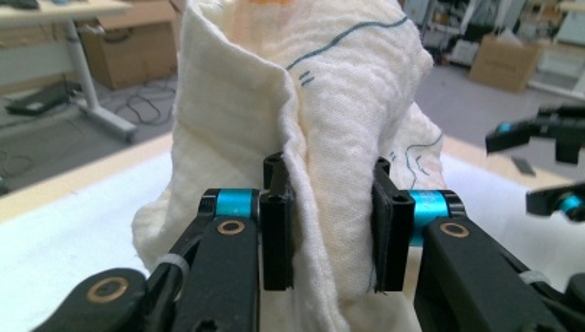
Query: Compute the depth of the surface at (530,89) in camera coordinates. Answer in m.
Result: 2.706 m
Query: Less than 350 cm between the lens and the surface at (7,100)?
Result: Yes
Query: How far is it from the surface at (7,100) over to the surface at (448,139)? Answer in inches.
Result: 95.0 in
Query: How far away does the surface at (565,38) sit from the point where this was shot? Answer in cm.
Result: 285.4 cm
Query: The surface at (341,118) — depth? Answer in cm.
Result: 9.9 cm
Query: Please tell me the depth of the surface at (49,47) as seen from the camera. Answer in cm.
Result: 149.9 cm
